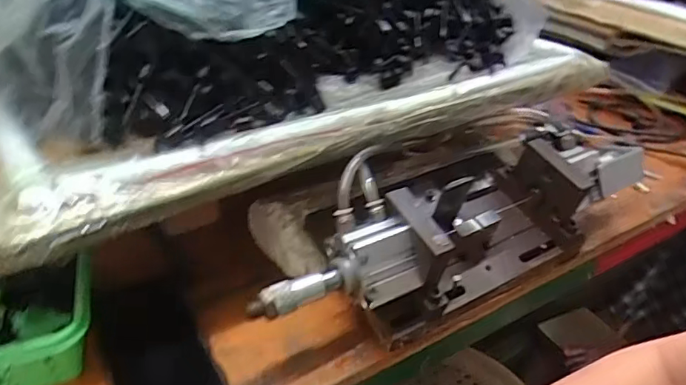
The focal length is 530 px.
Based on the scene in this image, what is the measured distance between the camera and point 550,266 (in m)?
0.522

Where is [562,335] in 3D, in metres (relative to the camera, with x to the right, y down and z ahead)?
(0.464, 0.303, 1.124)

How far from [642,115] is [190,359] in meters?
0.787

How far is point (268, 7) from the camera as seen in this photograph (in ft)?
1.765

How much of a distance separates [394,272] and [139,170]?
0.211 metres

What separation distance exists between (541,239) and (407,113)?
0.607 ft

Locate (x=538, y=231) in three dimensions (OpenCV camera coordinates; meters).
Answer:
(0.198, 0.039, 0.540)

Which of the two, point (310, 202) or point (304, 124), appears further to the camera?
point (310, 202)

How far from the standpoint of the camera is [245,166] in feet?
1.415

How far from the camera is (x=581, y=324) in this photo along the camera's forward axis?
1124mm

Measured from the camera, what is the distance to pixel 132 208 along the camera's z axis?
388 millimetres

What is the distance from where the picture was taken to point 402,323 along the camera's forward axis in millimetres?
445

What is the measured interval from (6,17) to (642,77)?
0.911 m

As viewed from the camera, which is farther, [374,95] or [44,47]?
[374,95]

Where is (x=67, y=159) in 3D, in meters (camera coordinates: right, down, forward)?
(-0.232, -0.028, 0.450)

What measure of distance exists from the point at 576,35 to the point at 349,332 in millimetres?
695

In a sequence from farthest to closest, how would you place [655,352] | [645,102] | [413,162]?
[645,102]
[413,162]
[655,352]

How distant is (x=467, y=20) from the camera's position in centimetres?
68.6

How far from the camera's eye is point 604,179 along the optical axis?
53.9cm

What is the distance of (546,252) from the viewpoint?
519mm

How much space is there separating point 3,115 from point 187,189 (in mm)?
205

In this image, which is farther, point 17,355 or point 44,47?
point 44,47

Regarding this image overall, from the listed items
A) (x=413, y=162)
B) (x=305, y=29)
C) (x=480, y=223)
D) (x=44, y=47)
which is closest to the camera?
(x=44, y=47)
